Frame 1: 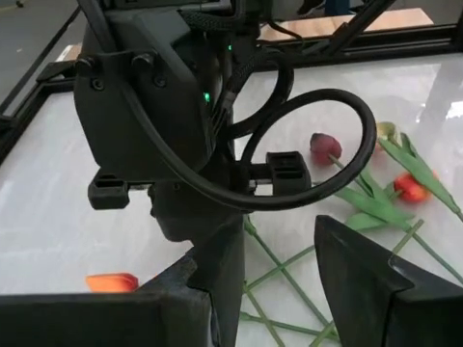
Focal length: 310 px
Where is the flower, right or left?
right
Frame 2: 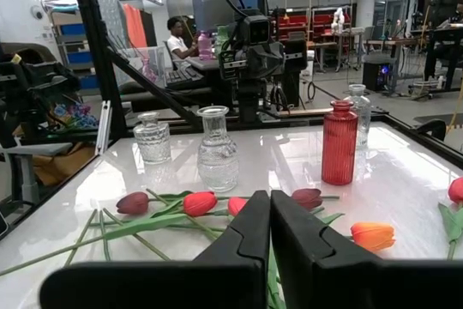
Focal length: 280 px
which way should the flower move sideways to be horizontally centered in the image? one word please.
left
